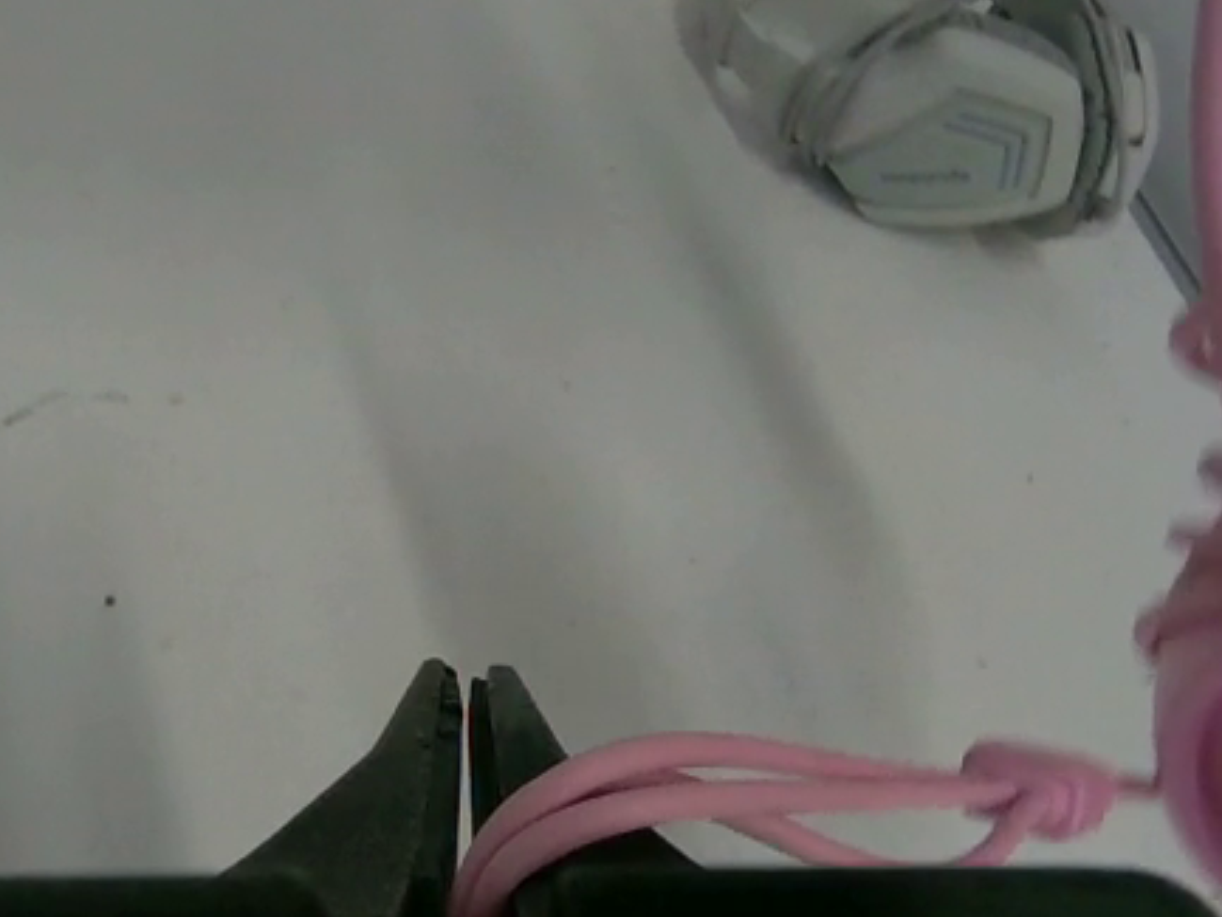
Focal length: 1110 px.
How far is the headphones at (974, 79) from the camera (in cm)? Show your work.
Real size ≈ 21.1 cm
Edges: (707, 13), (1159, 126)
Apparent size = √((1159 - 707)² + (126 - 13)²) = 466 px
Distance from the camera = focal length · real size / apparent size = 1110 · 21.1 / 466 = 50.3 cm
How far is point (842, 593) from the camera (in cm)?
44.6
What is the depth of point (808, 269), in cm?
51.8
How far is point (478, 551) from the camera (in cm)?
41.0
